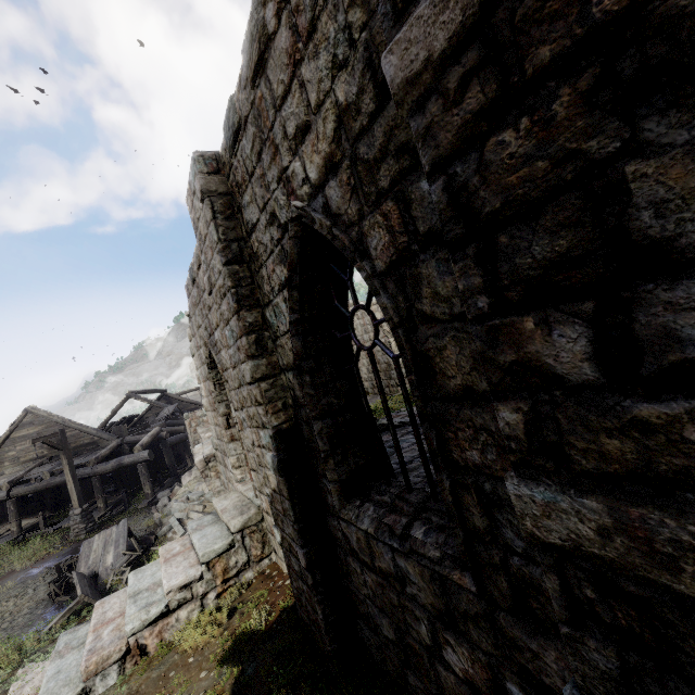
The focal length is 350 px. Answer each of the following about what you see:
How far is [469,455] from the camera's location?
221cm

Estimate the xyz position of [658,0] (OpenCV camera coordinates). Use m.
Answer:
(0.76, -0.85, 0.85)

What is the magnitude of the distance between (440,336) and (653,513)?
1.30 m

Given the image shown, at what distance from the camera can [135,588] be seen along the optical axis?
773 cm

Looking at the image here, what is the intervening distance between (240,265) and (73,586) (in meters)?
12.1

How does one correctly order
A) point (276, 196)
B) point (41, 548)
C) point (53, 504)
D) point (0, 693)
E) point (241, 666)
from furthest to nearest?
point (53, 504) → point (41, 548) → point (0, 693) → point (241, 666) → point (276, 196)

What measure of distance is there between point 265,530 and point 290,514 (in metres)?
3.96

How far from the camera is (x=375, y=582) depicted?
3.85 meters

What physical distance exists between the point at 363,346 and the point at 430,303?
1.46m

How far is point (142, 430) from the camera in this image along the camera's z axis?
72.8 ft

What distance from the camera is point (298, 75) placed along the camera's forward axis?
2.86 m

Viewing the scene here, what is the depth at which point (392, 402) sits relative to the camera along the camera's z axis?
624 inches

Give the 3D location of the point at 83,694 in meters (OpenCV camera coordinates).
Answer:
(-4.62, 6.06, 6.07)

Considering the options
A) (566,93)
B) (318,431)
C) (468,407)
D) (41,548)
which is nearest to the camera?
(566,93)

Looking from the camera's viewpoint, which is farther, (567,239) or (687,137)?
(567,239)

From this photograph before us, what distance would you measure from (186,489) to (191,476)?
0.66m

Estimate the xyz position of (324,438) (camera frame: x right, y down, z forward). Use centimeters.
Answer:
(-28, 108, 415)

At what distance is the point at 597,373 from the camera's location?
1151mm

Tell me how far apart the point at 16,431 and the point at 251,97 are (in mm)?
25384

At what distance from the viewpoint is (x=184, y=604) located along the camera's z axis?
704 centimetres

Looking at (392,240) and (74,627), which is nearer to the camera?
(392,240)

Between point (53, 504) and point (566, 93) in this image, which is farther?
point (53, 504)

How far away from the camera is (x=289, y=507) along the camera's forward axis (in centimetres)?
476
